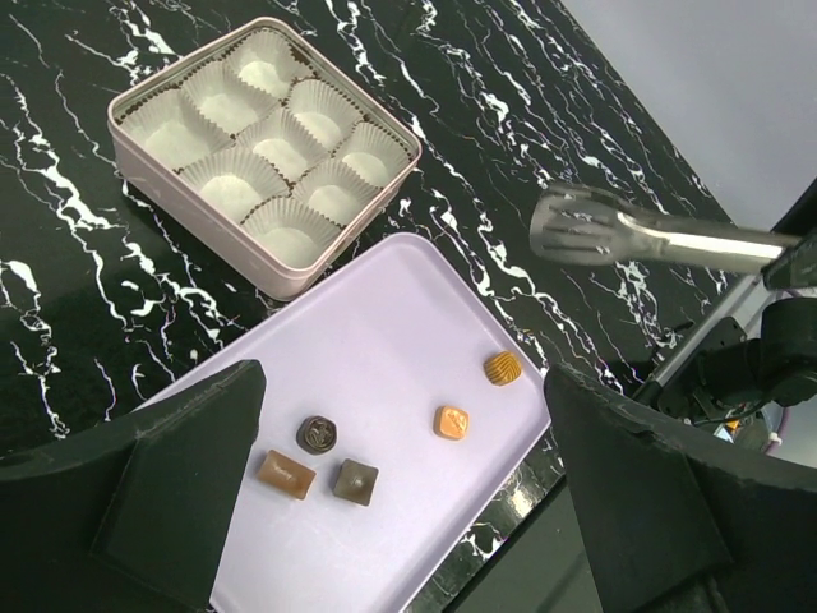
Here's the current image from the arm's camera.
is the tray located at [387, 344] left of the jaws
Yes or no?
Yes
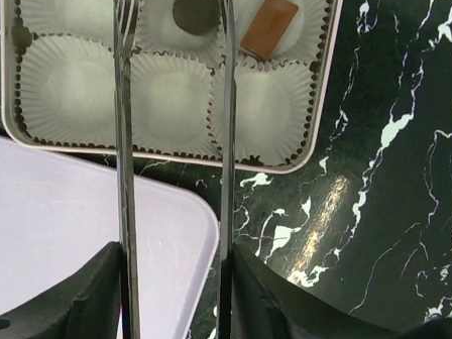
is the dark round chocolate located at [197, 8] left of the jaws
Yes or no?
No
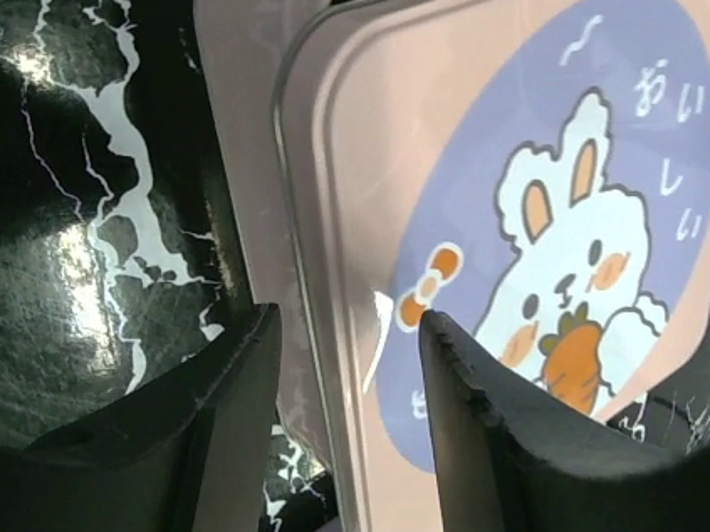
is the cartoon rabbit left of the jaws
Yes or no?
No
